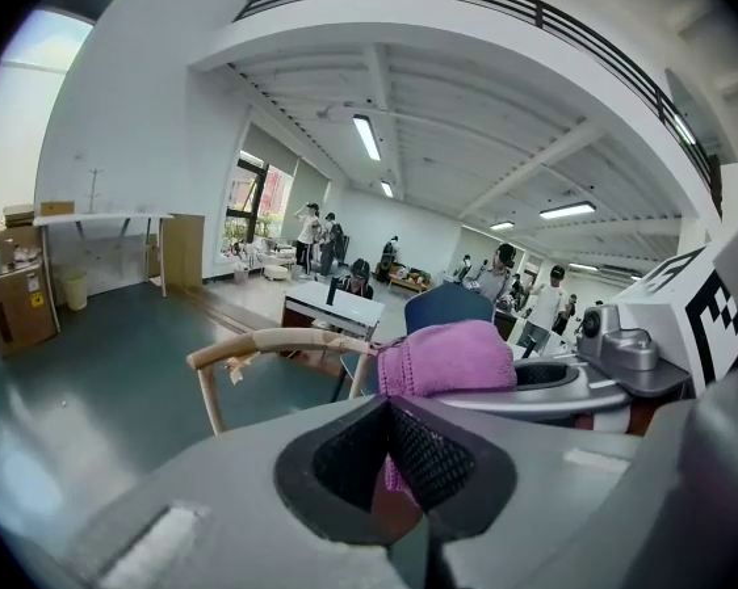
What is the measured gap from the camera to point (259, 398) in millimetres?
929

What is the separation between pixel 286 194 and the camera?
13.283 ft

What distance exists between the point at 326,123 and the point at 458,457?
400.0 cm

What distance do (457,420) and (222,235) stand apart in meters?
3.505

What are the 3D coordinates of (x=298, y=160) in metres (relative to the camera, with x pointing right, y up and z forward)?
(-1.571, 2.942, 3.834)

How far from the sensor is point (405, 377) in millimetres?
114

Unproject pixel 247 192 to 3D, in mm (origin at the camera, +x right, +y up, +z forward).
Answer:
(-2145, 1802, 3030)

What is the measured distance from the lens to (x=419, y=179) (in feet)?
13.162

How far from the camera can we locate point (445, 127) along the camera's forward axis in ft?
6.144

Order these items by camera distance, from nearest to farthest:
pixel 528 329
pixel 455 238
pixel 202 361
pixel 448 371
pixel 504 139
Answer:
pixel 448 371, pixel 202 361, pixel 504 139, pixel 528 329, pixel 455 238

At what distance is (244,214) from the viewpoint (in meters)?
3.169

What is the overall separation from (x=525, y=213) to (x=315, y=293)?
15.053 ft

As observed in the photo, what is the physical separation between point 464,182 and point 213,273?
465.5cm

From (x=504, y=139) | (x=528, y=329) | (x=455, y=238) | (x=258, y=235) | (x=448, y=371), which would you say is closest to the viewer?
(x=448, y=371)

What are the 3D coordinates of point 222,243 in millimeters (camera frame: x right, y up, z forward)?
(-2347, 831, 2784)

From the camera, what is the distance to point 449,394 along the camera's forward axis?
0.099 metres

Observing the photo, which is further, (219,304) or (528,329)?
(528,329)

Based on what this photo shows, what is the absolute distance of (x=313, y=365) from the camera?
1449 mm

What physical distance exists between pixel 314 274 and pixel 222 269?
168.2 centimetres

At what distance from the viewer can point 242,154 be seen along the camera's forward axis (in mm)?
2558

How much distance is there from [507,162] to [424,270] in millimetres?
3075

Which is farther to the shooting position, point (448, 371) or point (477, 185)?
point (477, 185)

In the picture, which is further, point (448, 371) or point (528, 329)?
point (528, 329)
